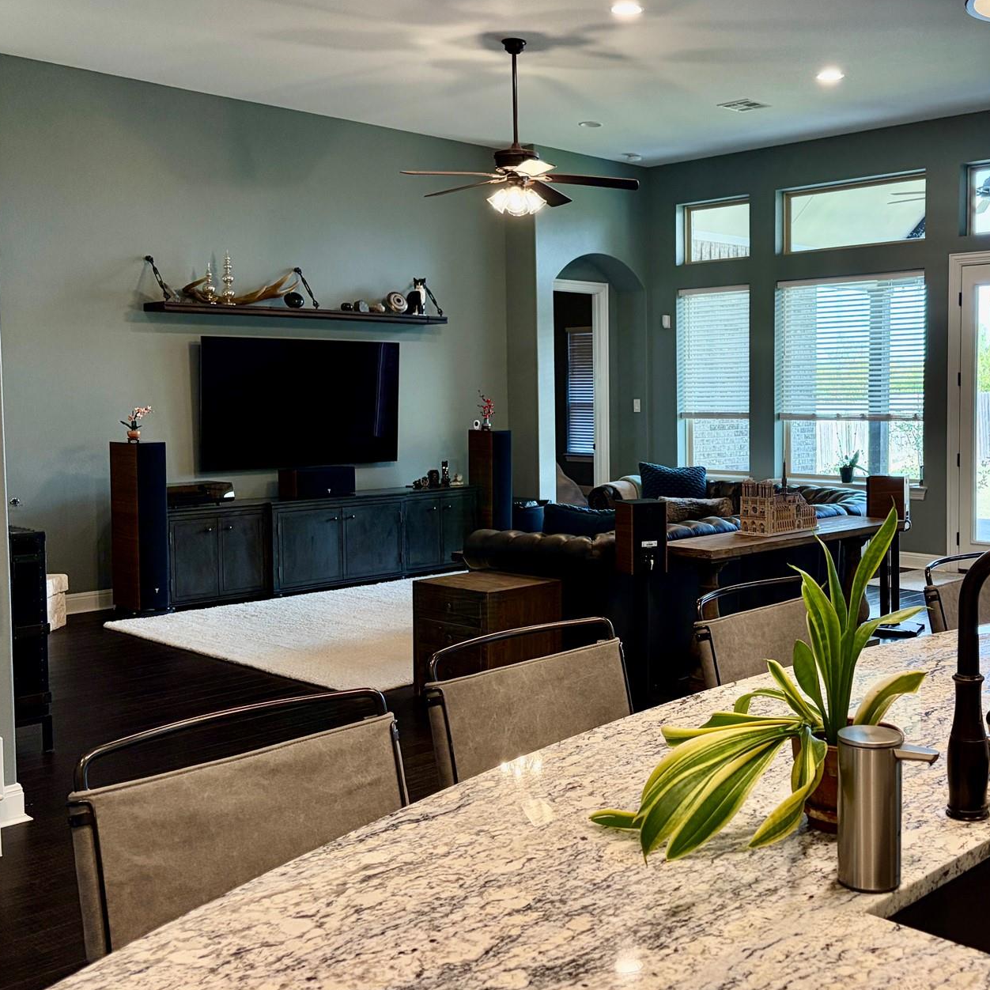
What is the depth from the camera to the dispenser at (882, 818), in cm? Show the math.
Edges: (884, 723), (885, 892)
Actual size across the line of sight ≈ 19.7 cm
Size in the image = sqrt((885 - 884)^2 + (892 - 723)^2) = 169 px
Focal length ≈ 1220 px
Distance from the camera = focal length * actual size / size in the image = 1220 * 19.7 / 169 = 142.2 cm
